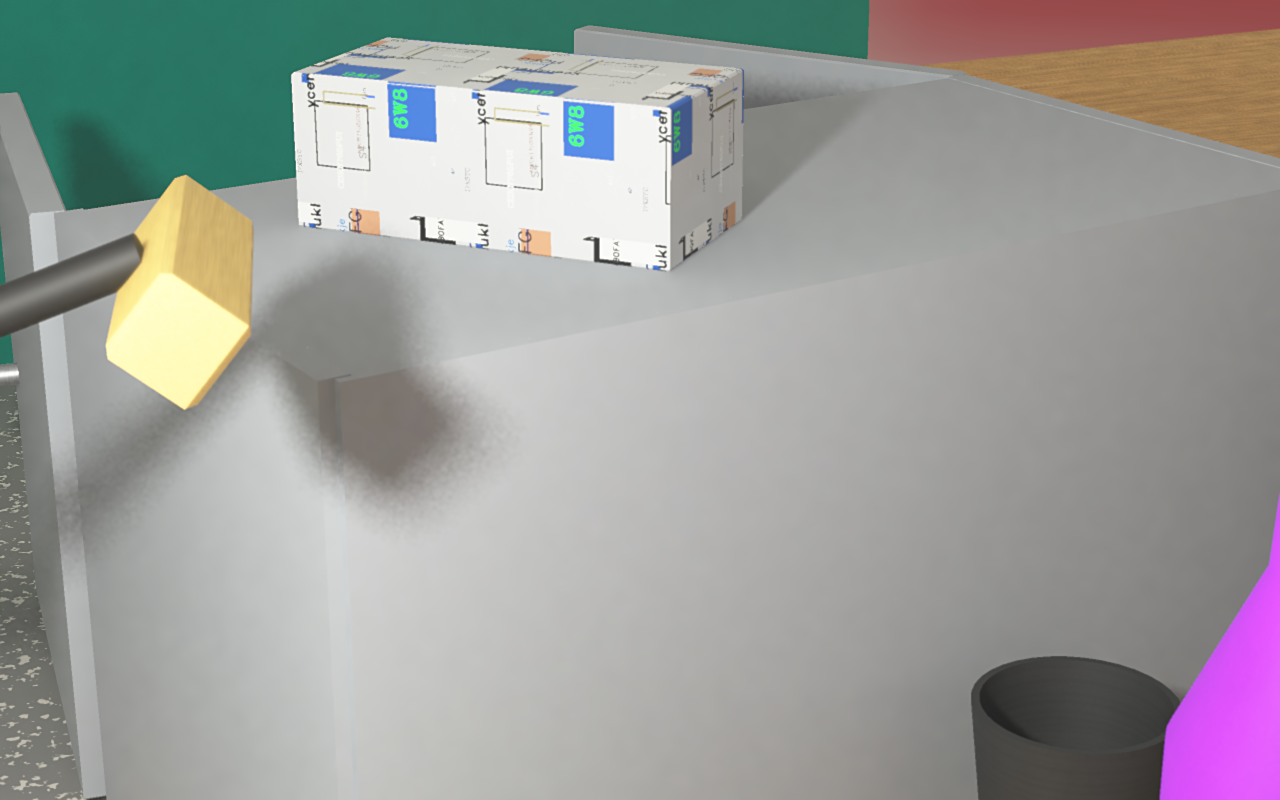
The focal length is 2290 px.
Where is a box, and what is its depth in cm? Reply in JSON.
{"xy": [521, 150], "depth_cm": 79.0}
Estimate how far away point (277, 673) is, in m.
0.75
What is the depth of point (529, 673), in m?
0.75
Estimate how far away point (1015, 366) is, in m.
0.83
